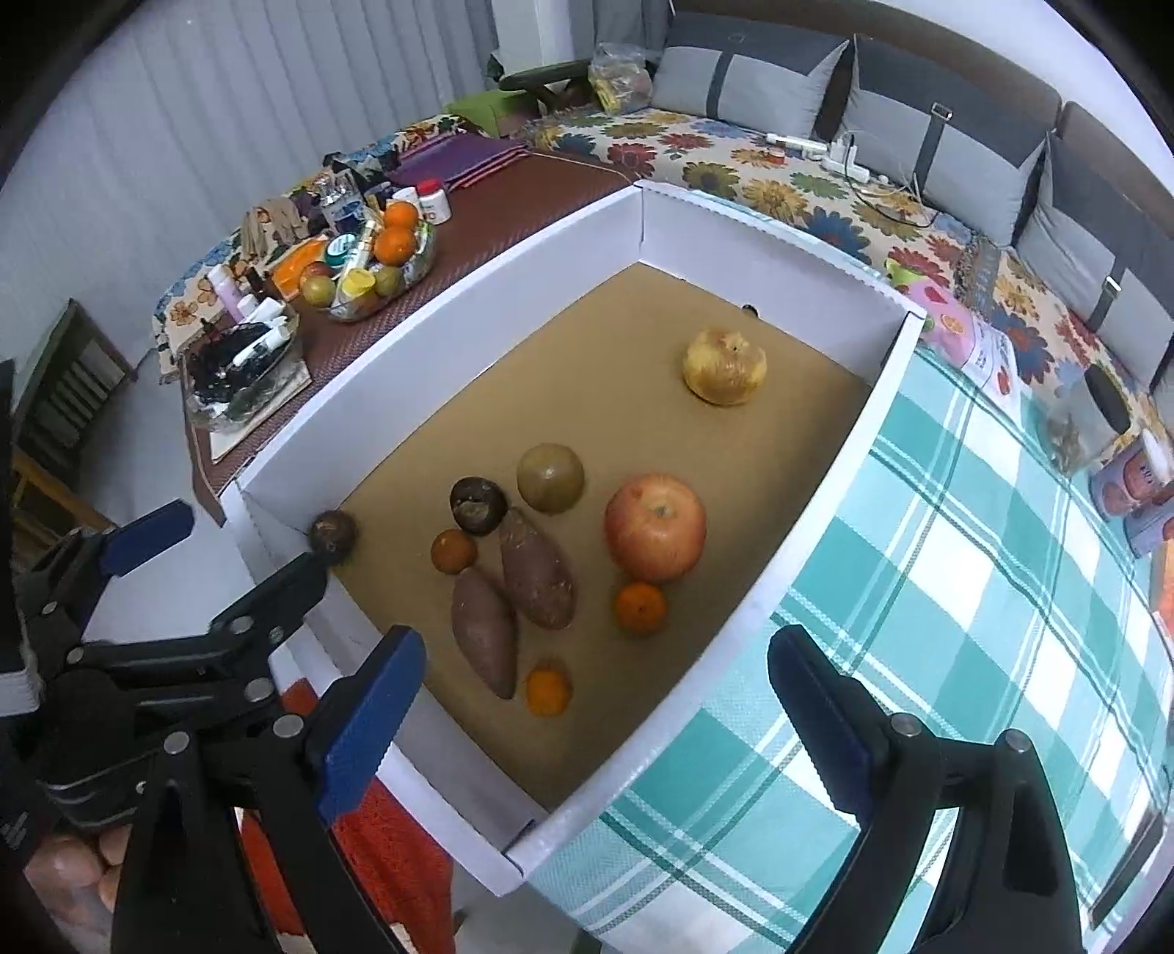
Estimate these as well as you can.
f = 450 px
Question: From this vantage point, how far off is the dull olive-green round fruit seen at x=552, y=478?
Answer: roughly 30.2 cm

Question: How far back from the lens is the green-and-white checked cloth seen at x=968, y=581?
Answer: roughly 27.7 cm

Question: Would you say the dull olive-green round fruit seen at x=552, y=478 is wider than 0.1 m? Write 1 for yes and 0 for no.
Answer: 0

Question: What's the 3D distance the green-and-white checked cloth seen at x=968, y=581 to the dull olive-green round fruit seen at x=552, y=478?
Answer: roughly 35.1 cm

